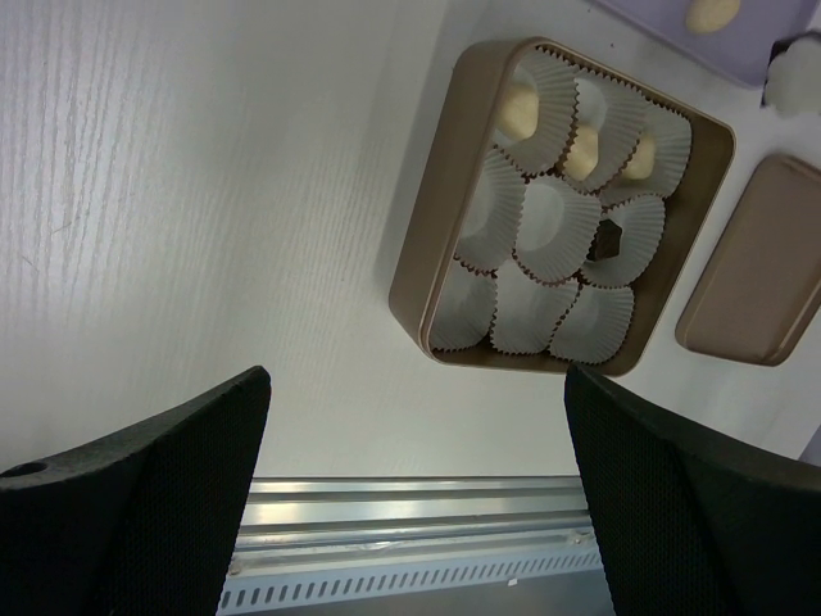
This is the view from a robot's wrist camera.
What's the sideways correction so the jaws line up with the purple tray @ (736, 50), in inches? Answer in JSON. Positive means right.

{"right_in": 9.2}

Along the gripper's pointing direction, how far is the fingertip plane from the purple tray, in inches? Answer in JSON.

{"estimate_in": 11.5}

